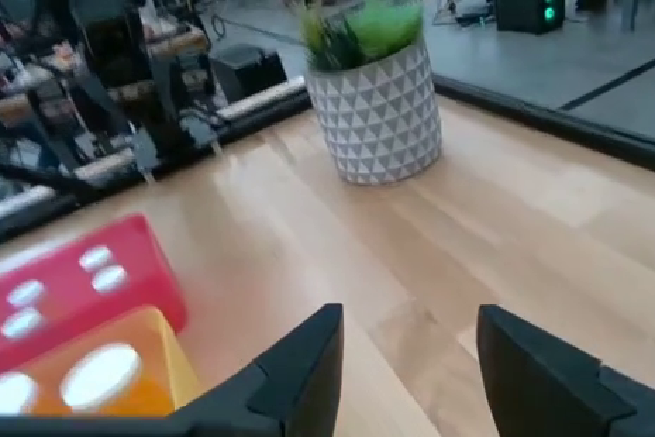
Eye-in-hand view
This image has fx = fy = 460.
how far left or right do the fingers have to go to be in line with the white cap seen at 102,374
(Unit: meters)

0.166 m left.

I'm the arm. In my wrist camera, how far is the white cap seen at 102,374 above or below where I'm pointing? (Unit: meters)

0.106 m down.

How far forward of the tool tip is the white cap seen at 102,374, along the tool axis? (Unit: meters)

0.129 m.

